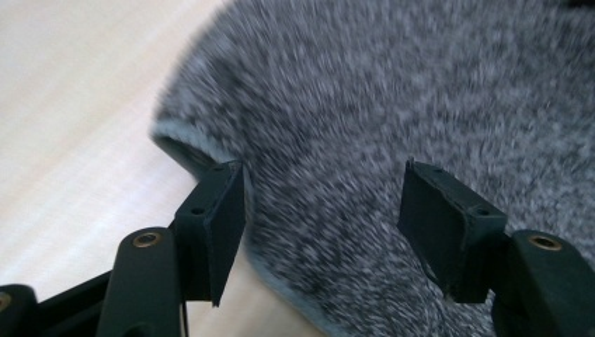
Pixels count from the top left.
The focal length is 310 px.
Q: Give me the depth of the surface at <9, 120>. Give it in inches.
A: About 5.7 in.
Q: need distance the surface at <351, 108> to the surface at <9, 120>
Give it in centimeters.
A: About 16.7 cm.
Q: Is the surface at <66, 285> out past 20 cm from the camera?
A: No.
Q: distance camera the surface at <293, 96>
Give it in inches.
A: About 6.0 in.
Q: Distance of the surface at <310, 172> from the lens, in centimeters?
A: About 14.0 cm.
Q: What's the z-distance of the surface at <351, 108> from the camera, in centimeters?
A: About 15.4 cm.
